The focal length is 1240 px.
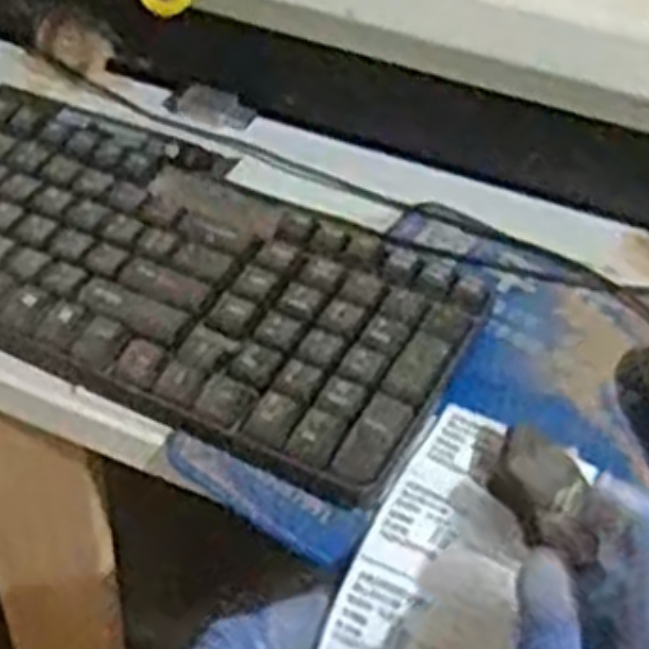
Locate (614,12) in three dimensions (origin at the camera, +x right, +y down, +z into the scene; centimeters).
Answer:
(11.4, -12.3, 50.3)

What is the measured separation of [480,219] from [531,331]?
2.90 inches

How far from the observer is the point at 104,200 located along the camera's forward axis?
554 mm

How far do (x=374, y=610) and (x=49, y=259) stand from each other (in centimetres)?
20.2

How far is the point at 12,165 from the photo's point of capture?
570 mm

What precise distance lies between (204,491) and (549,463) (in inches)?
5.34

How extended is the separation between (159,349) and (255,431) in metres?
0.055

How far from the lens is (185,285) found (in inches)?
20.51

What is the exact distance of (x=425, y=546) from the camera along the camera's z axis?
46.7 cm

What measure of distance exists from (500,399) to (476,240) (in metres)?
0.098

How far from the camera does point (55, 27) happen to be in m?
0.672

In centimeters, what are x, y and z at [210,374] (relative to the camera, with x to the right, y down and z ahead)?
(-4.5, 2.0, 48.9)

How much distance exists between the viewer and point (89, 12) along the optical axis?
67.4cm

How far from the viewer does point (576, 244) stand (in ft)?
1.932

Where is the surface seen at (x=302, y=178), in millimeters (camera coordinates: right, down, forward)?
(-11, -72, 612)

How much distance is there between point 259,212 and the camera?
56.0cm

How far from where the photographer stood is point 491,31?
0.517 meters

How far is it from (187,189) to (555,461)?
208mm
